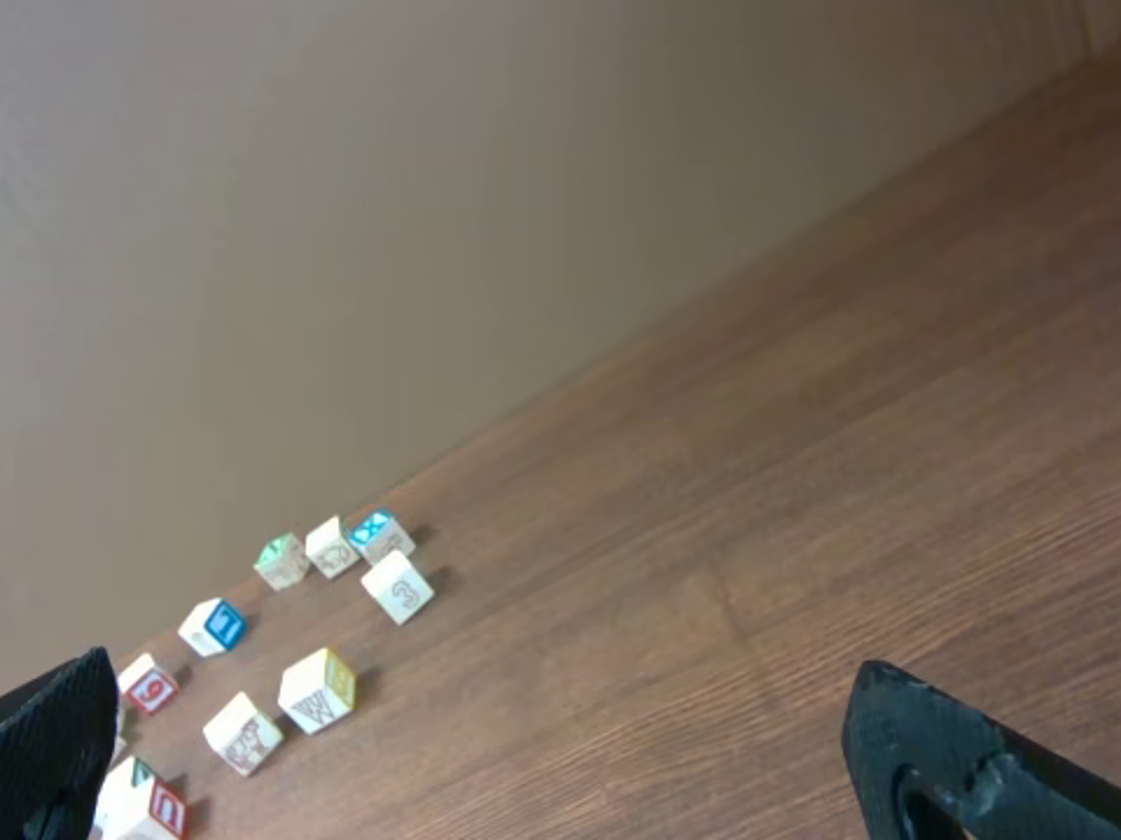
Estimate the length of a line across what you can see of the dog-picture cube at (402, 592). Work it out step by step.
True span ≈ 3.7 cm
Endpoints: (379, 565), (416, 609)
Span in the image = √((416 - 379)² + (609 - 565)²) = 57 px
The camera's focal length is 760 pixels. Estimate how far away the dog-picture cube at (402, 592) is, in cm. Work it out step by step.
Distance from the camera = focal length · true span / span in the image = 760 · 3.7 / 57 = 49.3 cm
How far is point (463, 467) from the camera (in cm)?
61.1
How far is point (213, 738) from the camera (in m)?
0.430
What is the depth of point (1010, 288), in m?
0.409
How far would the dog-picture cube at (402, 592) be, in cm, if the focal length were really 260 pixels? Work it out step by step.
Distance from the camera = focal length · true span / span in the image = 260 · 3.7 / 57 = 16.9 cm
